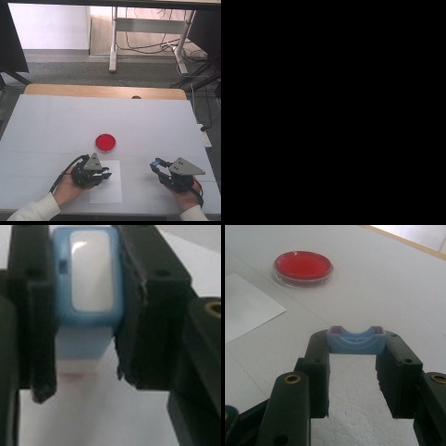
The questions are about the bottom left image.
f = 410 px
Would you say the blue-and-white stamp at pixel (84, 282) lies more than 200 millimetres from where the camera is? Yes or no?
No.
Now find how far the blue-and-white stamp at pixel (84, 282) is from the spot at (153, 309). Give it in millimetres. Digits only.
19
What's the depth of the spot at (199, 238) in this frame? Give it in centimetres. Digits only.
15
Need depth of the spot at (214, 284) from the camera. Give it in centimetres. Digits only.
15
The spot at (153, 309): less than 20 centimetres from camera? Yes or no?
Yes.
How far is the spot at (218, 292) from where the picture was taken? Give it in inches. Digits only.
6
